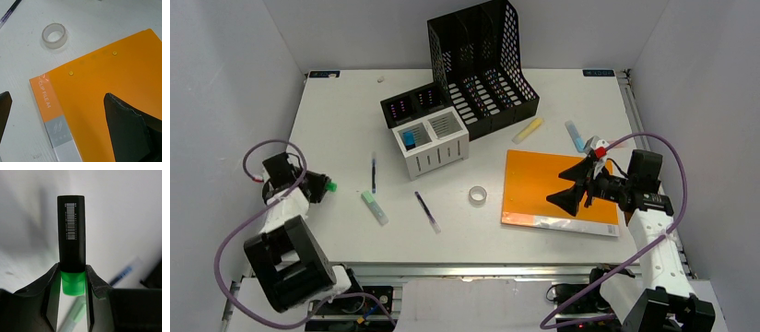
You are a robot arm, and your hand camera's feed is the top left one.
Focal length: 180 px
How far ahead of your fingertips is the purple pen at pixel (11,9), counting only the way the gripper faces? Use mm. Just the number. -> 312
How far must I translate sideways so my jaws align with the purple pen at pixel (11,9)? Use mm. -> left: 123
